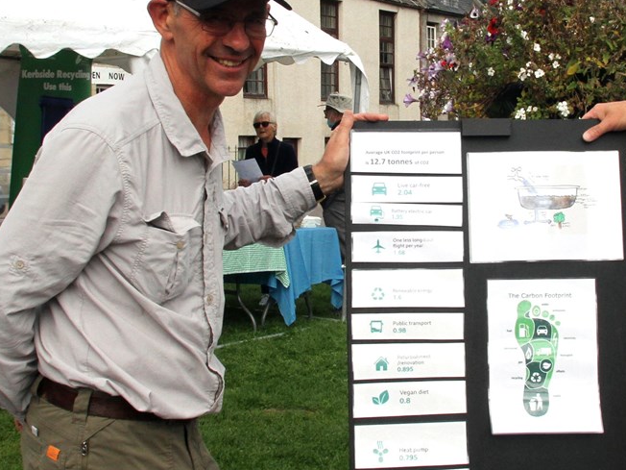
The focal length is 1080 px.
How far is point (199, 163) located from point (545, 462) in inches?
48.9

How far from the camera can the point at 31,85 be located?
11.0 metres

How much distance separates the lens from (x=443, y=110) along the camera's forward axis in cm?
422

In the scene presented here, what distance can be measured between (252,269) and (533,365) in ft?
21.1

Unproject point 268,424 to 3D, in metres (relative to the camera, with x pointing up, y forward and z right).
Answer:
(-1.12, 6.50, -0.26)

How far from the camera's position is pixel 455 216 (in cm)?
288

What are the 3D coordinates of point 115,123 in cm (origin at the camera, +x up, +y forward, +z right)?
(24, 230, -41)

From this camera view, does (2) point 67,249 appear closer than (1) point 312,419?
Yes

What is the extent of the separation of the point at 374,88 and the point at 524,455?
31795 mm

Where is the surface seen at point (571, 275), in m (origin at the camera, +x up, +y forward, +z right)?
(-0.11, 2.89, 0.70)

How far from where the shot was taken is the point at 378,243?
2.87m

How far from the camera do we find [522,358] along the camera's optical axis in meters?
2.89

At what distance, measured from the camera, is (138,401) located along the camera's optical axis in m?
2.30

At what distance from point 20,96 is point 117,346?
9271mm

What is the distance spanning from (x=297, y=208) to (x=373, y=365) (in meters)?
0.47

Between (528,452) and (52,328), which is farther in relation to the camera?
(528,452)

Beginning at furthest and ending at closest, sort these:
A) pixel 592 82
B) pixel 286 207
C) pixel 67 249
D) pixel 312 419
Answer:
1. pixel 312 419
2. pixel 592 82
3. pixel 286 207
4. pixel 67 249

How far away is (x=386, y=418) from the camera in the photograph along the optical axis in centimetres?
290

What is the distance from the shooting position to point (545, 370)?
9.47 ft

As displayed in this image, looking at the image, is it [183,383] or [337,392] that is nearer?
[183,383]

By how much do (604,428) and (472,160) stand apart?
0.80 meters

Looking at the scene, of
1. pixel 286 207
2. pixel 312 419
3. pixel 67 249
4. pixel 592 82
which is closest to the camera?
pixel 67 249

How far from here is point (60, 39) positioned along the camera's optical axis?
7388 mm
